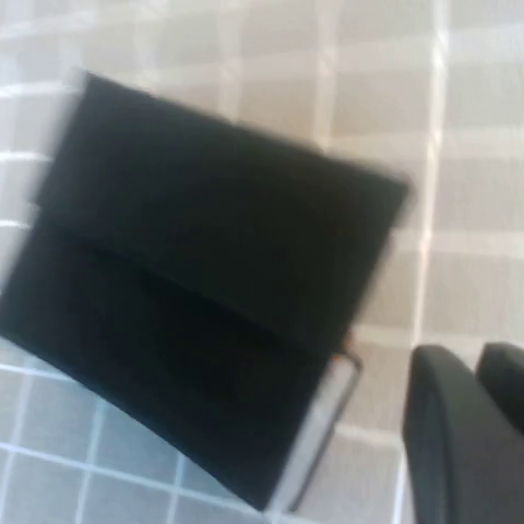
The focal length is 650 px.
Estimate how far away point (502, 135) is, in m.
0.262
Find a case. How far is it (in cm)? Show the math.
Pixel: (199, 284)
Edge pixels: (141, 424), (259, 132)
Apparent size = sqrt((259 - 141)**2 + (424 - 132)**2) = 315 px
Actual size ~ 13.2 cm
Depth = focal length * actual size / apparent size = 650 * 13.2 / 315 = 27.2 cm
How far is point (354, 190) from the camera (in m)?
0.248
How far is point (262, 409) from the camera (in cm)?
25.2
